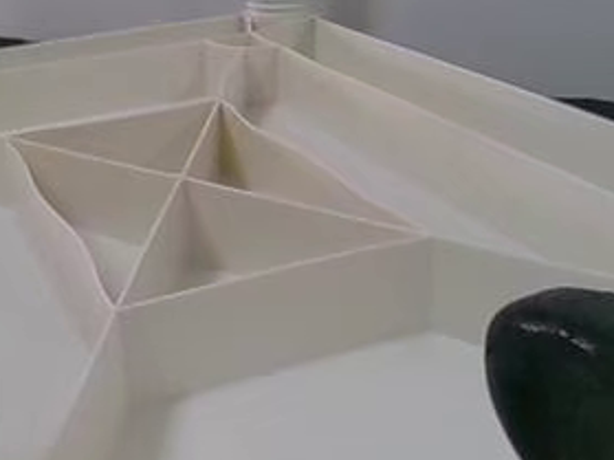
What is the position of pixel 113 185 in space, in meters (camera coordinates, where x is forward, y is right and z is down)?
(0.332, -0.073, -0.017)

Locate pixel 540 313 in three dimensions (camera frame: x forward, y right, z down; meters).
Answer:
(0.096, 0.024, 0.009)

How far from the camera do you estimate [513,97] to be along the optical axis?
1.266ft

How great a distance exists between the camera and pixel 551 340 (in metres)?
0.093

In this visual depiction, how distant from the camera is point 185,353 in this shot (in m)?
0.235

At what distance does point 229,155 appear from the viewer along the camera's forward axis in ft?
1.344

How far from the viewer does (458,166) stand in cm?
36.1

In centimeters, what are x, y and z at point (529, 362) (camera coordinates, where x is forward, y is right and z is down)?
(9.7, 2.3, 1.4)

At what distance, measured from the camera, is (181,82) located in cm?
50.3

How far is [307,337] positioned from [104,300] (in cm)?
5.8

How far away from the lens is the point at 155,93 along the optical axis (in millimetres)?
496

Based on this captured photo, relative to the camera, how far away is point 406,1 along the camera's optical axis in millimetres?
563

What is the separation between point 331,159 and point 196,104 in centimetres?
6.7

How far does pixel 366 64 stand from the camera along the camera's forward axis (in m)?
0.506

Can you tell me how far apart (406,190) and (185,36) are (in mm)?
206
